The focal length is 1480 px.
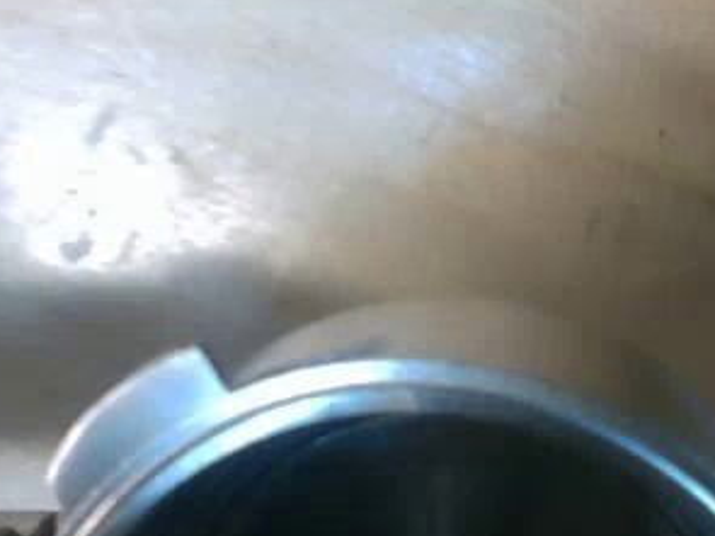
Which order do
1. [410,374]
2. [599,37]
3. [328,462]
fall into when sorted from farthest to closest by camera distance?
[599,37] → [328,462] → [410,374]

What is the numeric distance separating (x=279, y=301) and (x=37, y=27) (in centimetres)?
4.4

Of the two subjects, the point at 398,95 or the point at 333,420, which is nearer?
the point at 333,420

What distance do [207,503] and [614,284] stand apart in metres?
0.075

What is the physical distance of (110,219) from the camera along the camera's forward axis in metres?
0.183

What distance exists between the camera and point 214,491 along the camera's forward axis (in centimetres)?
11.1

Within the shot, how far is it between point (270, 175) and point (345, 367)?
0.082 meters

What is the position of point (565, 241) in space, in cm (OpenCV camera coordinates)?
(2.4, -0.3, 17.2)

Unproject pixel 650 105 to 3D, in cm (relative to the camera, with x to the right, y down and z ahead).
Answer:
(3.3, -1.8, 16.7)

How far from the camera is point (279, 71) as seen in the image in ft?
0.572

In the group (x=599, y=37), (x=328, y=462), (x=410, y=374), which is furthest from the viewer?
(x=599, y=37)

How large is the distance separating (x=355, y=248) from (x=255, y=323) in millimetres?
16

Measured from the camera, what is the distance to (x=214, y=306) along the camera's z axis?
0.183 meters

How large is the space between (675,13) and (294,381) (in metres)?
0.085

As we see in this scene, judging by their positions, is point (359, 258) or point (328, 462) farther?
point (359, 258)

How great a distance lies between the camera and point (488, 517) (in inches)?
4.58

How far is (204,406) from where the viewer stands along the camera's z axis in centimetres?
9.9

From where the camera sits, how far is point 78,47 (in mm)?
179

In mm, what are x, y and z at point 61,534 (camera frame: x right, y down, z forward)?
(-20, 18, 101)

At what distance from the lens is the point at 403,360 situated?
9.7 centimetres

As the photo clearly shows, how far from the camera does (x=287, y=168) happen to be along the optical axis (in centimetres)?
17.7

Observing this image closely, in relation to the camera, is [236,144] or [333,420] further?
[236,144]
